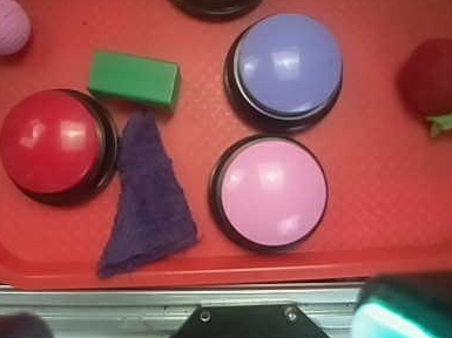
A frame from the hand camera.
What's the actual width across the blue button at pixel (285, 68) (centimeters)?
7.6cm
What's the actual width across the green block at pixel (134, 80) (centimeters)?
3.1cm
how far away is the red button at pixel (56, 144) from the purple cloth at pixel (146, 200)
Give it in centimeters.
7.1cm
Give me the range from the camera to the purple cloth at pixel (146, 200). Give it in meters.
0.277m
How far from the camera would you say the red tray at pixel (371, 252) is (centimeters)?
28.6cm
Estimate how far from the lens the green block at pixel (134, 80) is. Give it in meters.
0.262m
